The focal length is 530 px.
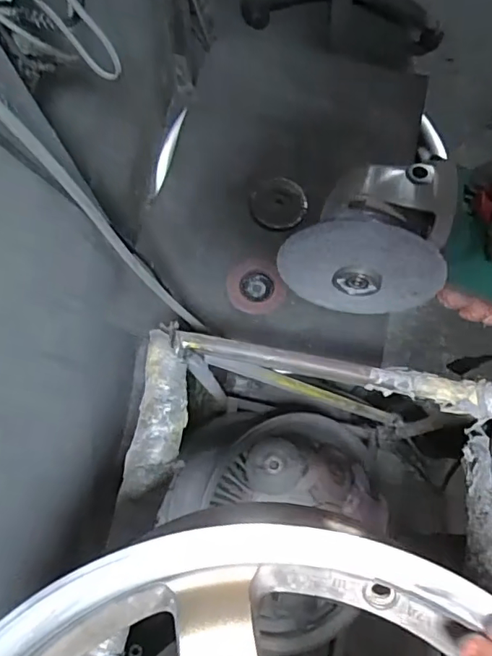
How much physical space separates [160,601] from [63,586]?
0.195ft

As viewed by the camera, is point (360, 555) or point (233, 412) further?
point (233, 412)

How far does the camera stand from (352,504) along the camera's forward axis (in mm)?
858

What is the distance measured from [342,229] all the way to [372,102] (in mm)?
682

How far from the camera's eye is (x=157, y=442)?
469 mm

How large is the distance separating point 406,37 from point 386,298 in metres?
1.24

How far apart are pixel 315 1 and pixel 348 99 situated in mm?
617

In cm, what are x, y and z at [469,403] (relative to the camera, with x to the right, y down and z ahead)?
(20.4, 6.9, 47.2)

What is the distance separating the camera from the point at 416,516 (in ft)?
3.33

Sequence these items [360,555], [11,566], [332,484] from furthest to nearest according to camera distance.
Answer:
[332,484] → [11,566] → [360,555]

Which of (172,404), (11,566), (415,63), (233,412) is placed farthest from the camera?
(415,63)

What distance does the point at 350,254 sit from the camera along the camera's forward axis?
29.8cm

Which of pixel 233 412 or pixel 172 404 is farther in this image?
pixel 233 412

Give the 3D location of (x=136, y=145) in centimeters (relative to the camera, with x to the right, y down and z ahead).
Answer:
(-20.5, -34.0, 100.0)

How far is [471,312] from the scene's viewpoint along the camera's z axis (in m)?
0.37

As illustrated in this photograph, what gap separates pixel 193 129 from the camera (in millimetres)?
870

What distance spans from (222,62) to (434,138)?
0.37 meters

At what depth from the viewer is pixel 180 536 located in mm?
270

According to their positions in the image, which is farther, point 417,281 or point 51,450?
point 51,450

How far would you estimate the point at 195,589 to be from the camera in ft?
0.95

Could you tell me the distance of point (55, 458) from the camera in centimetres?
83.6

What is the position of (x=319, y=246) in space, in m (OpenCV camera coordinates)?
(0.041, -0.045, 0.297)

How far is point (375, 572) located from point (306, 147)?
739 millimetres
